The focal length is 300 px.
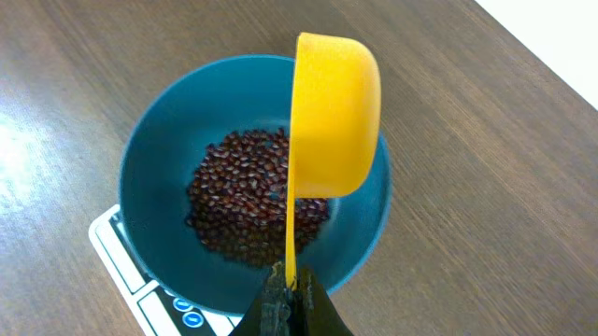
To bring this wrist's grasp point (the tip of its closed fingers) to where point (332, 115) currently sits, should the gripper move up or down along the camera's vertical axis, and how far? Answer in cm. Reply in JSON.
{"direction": "up", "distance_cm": 5.1}

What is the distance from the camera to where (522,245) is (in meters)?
0.285

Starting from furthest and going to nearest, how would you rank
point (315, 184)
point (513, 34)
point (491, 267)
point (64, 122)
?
1. point (513, 34)
2. point (64, 122)
3. point (491, 267)
4. point (315, 184)

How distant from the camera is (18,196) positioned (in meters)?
0.281

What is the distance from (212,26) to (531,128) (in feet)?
1.204

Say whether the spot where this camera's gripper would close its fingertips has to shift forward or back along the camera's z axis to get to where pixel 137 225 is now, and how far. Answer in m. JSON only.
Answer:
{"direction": "forward", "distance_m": 0.091}

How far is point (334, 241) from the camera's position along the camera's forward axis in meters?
0.226

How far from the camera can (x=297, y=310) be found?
0.073m

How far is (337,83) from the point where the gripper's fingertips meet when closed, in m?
0.063

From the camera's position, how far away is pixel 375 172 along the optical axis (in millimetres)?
203

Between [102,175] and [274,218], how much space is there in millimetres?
180

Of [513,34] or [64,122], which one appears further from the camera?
[513,34]

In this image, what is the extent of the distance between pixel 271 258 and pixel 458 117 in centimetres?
24.5

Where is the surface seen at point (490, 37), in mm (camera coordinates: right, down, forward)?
(228, -153, 353)

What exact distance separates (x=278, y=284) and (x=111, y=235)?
0.790 feet

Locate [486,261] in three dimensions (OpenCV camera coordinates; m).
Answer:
(0.176, 0.088, 0.279)

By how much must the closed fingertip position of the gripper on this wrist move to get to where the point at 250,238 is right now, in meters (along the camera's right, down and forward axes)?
(-0.035, 0.020, 0.140)

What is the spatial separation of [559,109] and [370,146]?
0.354 meters

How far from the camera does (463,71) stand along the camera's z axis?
1.112ft

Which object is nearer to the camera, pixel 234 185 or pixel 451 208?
pixel 234 185

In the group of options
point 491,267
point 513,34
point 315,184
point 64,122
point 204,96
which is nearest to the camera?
point 315,184

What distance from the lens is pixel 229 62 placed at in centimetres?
21.1

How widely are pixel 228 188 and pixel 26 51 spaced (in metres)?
0.289

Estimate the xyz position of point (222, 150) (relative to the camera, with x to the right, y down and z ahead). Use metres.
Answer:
(-0.062, -0.014, 0.256)

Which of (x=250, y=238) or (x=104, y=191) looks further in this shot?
(x=104, y=191)

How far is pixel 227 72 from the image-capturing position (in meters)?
0.217

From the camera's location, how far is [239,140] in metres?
0.259
